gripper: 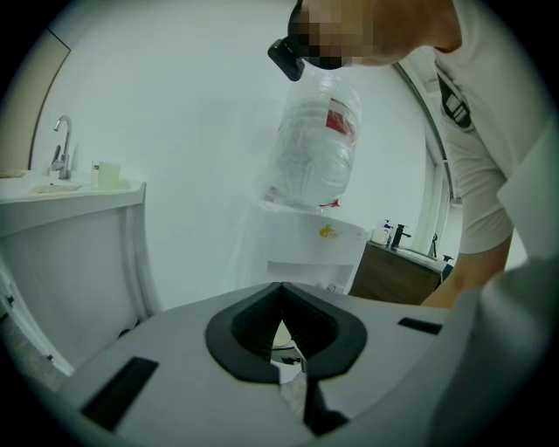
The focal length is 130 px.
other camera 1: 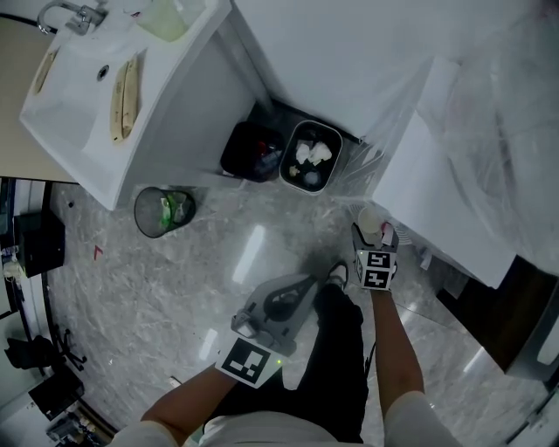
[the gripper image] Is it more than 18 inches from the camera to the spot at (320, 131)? no
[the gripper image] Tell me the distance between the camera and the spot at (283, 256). 10.4 inches.
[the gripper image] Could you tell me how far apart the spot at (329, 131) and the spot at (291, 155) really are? Just about 4.4 inches.
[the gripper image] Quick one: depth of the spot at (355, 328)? 1.8 inches from the camera.
